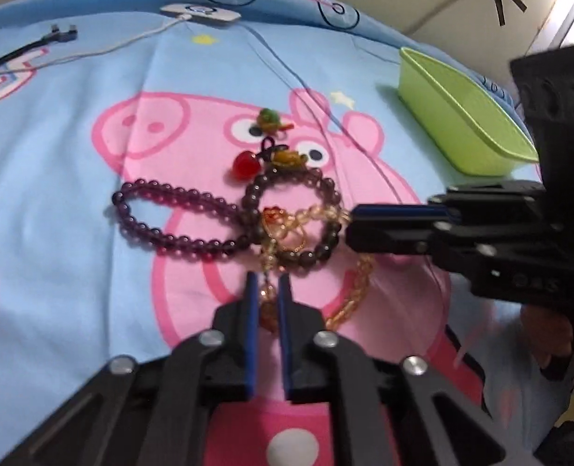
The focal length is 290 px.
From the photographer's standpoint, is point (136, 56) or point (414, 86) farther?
point (414, 86)

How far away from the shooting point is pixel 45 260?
0.097m

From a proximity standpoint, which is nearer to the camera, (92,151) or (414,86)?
(92,151)

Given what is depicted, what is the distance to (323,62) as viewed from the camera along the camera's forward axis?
271mm

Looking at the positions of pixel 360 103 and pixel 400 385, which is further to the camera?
pixel 360 103

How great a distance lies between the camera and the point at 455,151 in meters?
0.227

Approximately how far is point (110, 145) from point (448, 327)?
0.226 meters

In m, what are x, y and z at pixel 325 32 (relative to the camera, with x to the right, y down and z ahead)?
(0.057, -0.267, 0.318)

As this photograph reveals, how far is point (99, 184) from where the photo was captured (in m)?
0.126

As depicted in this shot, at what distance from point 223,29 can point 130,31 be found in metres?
0.105

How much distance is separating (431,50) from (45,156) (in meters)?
0.542

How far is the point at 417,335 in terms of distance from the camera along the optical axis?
13.9cm

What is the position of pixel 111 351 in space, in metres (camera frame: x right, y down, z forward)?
(-0.068, 0.048, 0.092)

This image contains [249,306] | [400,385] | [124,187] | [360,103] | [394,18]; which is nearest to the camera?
[400,385]

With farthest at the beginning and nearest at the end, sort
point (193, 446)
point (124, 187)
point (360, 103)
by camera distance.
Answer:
point (360, 103)
point (124, 187)
point (193, 446)

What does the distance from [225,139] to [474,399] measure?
224 mm

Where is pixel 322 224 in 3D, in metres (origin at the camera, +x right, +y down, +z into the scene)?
(0.019, -0.004, 0.155)

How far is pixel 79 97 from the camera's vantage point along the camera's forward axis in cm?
14.9

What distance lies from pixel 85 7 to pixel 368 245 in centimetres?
41.6

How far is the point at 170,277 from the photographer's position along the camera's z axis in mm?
117

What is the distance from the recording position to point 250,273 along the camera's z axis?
0.117 metres

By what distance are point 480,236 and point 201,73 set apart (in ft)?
0.723

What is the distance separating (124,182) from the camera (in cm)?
13.1
